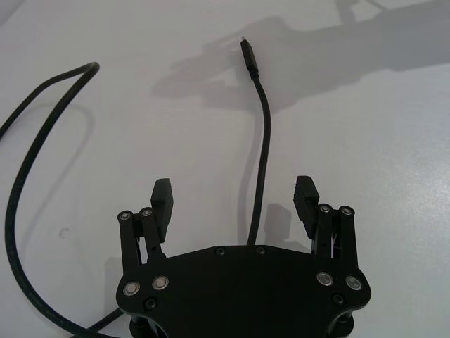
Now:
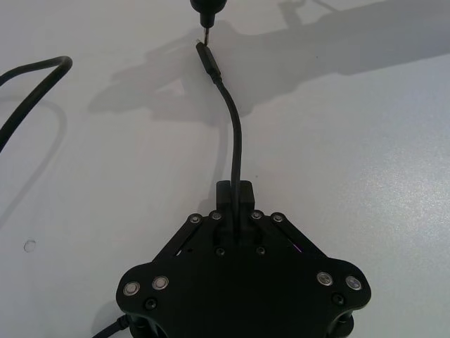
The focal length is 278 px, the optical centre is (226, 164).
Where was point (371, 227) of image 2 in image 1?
[361, 212]
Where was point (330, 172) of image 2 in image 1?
[323, 163]
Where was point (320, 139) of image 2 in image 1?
[314, 135]
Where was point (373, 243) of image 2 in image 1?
[363, 227]
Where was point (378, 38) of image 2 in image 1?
[369, 39]
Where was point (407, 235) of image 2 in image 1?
[394, 218]
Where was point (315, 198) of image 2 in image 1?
hidden
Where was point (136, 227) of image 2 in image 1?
hidden
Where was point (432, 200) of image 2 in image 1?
[418, 186]
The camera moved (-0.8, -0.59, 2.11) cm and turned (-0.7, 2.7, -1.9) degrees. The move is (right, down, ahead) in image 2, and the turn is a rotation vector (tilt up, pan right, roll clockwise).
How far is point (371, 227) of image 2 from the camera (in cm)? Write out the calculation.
In image 1: (361, 212)
Lens distortion: small
With the camera's turn undone = (361, 212) rotated by (0.7, -2.7, 1.9) degrees = (343, 212)
Parallax in x = 343 - 371 = -28 px
Pixels from centre = 343 - 226 = 117 px
Depth = (focal length * move right - pixels from centre * move ahead) / parallax = (278 * (-0.8) - 117 * 2.11) / (-28) = (-222.4 - 246.87) / (-28) = -469.27 / (-28) = 16.8 cm
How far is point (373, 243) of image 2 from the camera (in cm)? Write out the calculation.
In image 1: (363, 227)
Lens distortion: small
With the camera's turn undone = (363, 227) rotated by (0.7, -2.7, 1.9) degrees = (345, 226)
Parallax in x = 345 - 373 = -28 px
Pixels from centre = 345 - 226 = 119 px
Depth = (focal length * move right - pixels from centre * move ahead) / parallax = (278 * (-0.8) - 119 * 2.11) / (-28) = (-222.4 - 251.09) / (-28) = -473.49 / (-28) = 16.9 cm
